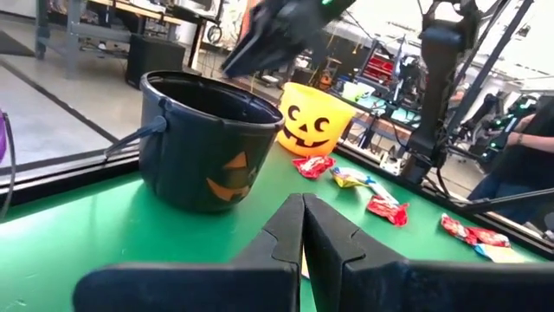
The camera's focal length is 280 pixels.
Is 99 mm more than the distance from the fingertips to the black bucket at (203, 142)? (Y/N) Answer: N
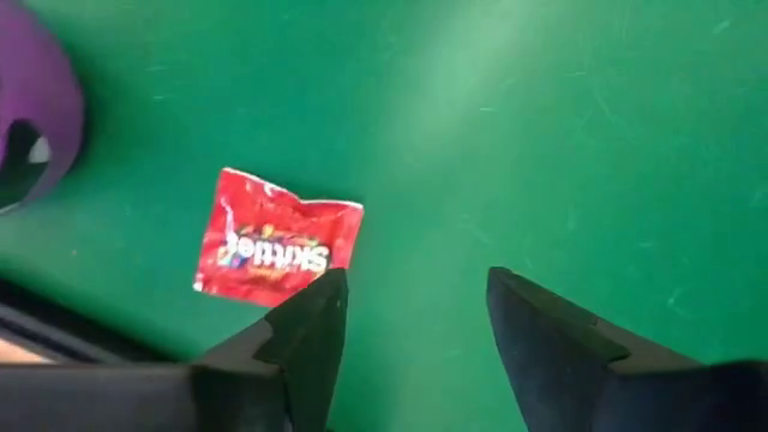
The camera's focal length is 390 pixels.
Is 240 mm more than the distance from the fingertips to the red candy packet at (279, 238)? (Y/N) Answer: Y
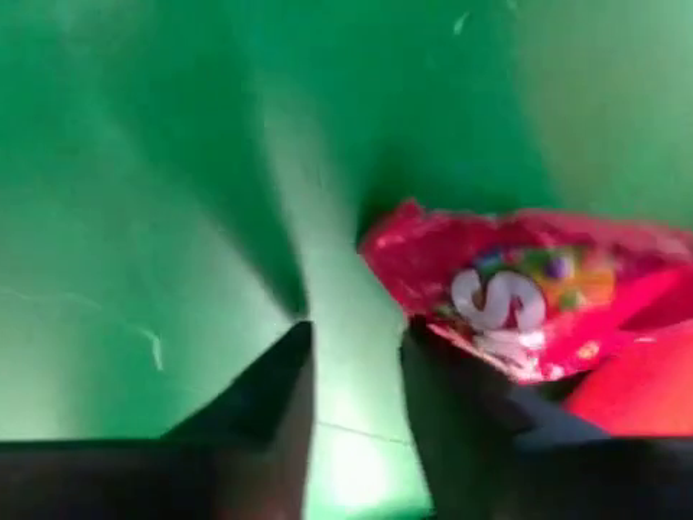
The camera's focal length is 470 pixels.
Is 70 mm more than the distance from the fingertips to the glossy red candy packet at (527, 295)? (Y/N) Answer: Y
